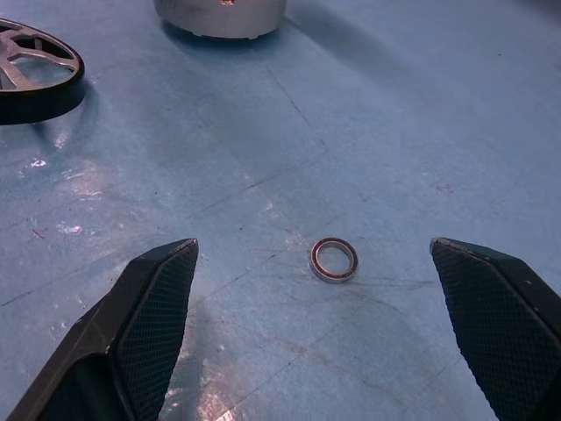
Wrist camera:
hey which is further back, the spot at pixel <412, 120> or the spot at pixel <523, 295>
Answer: spot at pixel <412, 120>
The spot at pixel <304, 253>: more than 3 inches from the lens or not?
Answer: yes
Could you estimate how far the spot at pixel <202, 114> is from the camera, in inches? Digits only.
Answer: 7.9
Is the spot at pixel <500, 282> less than 2.1 inches away from where the picture was taken?
Answer: no
